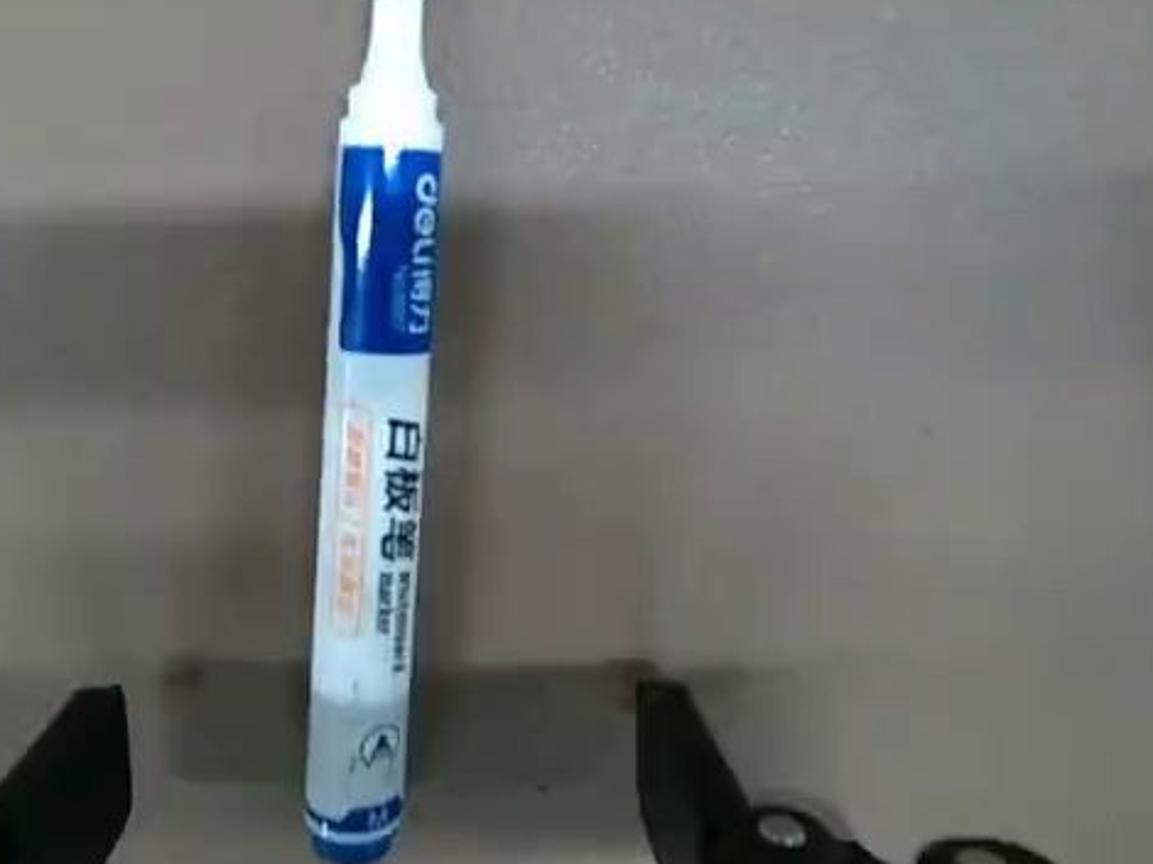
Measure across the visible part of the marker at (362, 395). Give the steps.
Physical span ≈ 1.4 cm
Endpoints: (326, 394), (427, 399)
Span in the image = sqrt((427 - 326)^2 + (399 - 394)^2) = 101 px
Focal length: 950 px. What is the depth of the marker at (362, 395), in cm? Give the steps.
Depth = focal length * physical span / span in the image = 950 * 1.4 / 101 = 13.2 cm
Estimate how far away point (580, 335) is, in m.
0.143
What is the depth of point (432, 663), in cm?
15.1
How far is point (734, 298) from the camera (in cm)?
14.1
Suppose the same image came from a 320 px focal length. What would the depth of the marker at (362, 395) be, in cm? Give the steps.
Depth = focal length * physical span / span in the image = 320 * 1.4 / 101 = 4.4 cm
